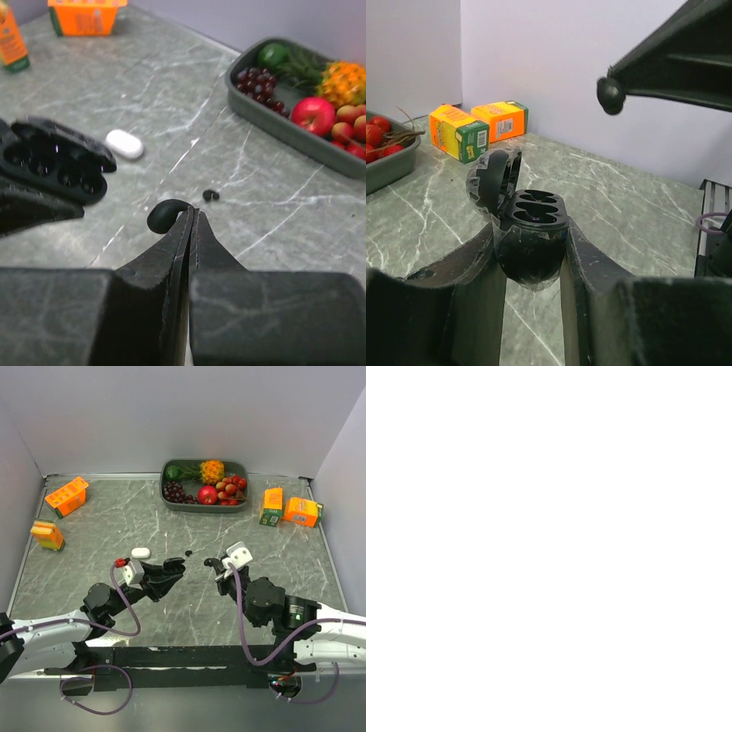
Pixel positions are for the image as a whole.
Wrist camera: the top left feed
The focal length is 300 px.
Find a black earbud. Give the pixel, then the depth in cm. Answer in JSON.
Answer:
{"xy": [166, 215], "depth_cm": 14.7}

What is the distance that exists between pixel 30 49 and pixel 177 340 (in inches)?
29.35

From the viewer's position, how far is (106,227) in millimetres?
448

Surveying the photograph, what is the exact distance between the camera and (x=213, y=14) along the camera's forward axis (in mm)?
720

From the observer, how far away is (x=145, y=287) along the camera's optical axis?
4.1 centimetres

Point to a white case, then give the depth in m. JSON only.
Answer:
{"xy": [123, 143], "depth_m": 0.511}

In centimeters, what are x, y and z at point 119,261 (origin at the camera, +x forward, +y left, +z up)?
(42.2, 8.8, -10.8)

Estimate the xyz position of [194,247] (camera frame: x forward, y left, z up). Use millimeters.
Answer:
(98, -4, -21)

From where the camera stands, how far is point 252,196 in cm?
49.8

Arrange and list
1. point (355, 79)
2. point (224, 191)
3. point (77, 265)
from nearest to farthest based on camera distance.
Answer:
point (77, 265) < point (224, 191) < point (355, 79)

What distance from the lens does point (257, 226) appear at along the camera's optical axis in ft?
1.533

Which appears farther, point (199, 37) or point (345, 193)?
point (199, 37)

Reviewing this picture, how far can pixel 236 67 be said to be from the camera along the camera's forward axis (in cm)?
60.0

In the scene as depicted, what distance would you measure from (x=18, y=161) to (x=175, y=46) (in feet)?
2.018

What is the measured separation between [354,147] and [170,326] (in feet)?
1.796

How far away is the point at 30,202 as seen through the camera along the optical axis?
19.2cm

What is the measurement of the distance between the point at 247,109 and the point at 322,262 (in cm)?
30.1

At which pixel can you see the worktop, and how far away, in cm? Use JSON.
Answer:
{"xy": [298, 205], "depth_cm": 49.5}

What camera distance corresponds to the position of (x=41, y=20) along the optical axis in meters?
0.723

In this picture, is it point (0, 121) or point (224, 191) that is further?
point (224, 191)
